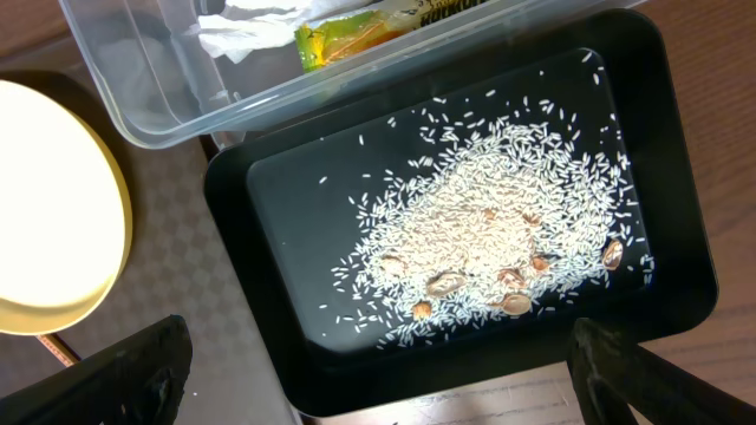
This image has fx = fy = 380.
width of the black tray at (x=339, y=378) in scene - 27.5 centimetres.
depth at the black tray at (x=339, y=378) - 28.6 centimetres.
